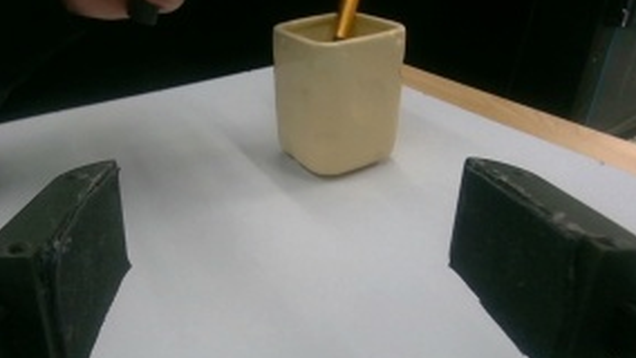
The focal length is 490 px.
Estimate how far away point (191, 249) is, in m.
0.334
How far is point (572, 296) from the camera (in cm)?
7.6
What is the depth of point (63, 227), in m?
0.077
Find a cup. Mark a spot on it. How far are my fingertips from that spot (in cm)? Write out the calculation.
Where the fingertips would meet: at (293, 234), depth ≈ 11.2 cm
Cup: at (337, 74), depth ≈ 34.8 cm
Forward = object depth - fingertip depth = 34.8 - 11.2 = 23.6 cm
Right of the fingertips ≈ 5.0 cm
Down from the fingertips ≈ -10.0 cm
Straight-line distance = √(forward² + right² + down²) = √(23.6² + 5.0² + (-10.0)²) = 26.1 cm
